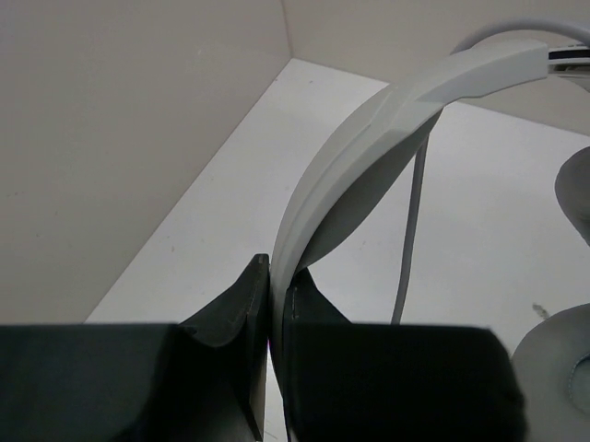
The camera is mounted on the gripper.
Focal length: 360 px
<question>How far from the point at x=8, y=108 is the headphones at x=369, y=120, in meters?</question>
<answer>Roughly 0.379 m in a straight line.</answer>
<question>What depth does the camera see the point at x=193, y=271 at, in meters?</question>
<answer>0.533 m or so.</answer>
<question>Given the headphones at x=369, y=120 and the point at x=170, y=195, return the one farther from the camera.</question>
<answer>The point at x=170, y=195 sits farther back.</answer>
<question>From the camera's point of view, which is nearer: the point at x=230, y=299 or the point at x=410, y=21?</question>
<answer>That would be the point at x=230, y=299.</answer>
<question>Depth to the point at x=226, y=150, please. Answer in meters.</question>
<answer>0.638 m or so.</answer>
<question>Depth to the point at x=327, y=22, please. Answer in meters.</question>
<answer>Around 0.628 m.</answer>
<question>From this vantage point, how far off is the point at x=8, y=108, in meters?</question>
<answer>I'd say 0.334 m.</answer>
